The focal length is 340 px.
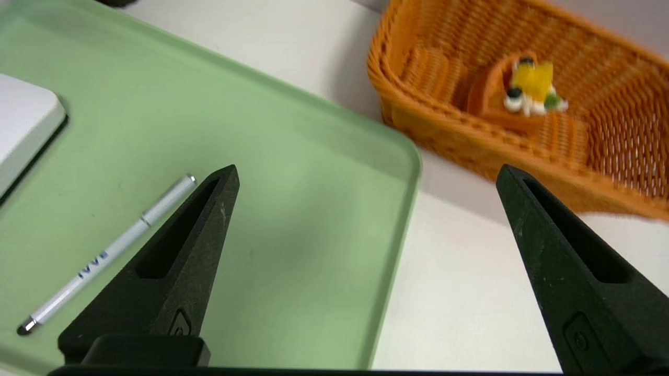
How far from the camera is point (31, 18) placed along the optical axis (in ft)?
0.955

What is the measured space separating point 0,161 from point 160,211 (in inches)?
3.82

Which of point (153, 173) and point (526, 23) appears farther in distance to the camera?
point (526, 23)

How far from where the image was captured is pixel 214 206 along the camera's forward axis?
9.6 centimetres

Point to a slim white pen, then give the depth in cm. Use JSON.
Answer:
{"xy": [104, 256], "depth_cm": 22.6}

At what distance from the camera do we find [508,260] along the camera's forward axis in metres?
0.306

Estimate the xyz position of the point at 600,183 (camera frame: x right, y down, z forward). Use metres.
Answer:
(0.197, -0.005, 0.252)

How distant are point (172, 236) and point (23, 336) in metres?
0.206

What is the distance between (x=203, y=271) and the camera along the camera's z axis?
8.9 cm

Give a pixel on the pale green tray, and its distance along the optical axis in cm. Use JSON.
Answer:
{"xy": [313, 156], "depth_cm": 30.2}

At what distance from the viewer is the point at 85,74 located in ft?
0.930

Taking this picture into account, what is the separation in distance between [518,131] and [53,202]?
1.316 ft

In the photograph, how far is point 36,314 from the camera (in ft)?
0.670

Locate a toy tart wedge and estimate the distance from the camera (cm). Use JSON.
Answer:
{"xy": [528, 88], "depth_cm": 29.9}

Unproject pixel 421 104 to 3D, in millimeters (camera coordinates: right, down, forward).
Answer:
(61, -62, 244)

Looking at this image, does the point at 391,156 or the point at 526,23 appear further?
the point at 526,23

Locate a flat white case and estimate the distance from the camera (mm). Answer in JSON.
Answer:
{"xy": [21, 120], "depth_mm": 230}

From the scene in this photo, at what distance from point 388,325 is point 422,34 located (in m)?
0.304

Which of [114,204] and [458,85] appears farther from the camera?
[458,85]

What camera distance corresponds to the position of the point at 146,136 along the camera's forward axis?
0.901 feet

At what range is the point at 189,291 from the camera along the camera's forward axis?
0.080m
